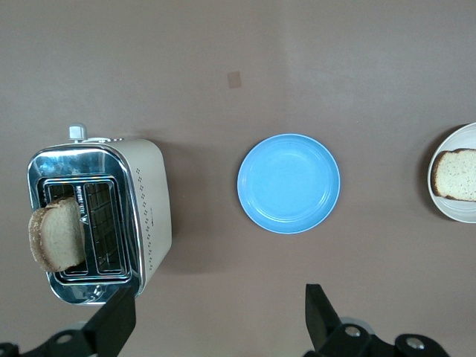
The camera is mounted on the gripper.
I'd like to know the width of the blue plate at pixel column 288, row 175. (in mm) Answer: 198 millimeters
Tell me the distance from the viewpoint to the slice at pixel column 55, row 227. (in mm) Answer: 393 millimeters
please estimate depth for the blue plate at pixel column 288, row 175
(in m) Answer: 0.571 meters
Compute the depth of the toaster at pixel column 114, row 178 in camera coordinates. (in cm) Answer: 40.1 centimeters
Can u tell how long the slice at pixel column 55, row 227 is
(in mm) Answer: 97 millimeters
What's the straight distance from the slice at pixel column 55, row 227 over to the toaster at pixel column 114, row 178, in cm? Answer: 10.5 centimeters
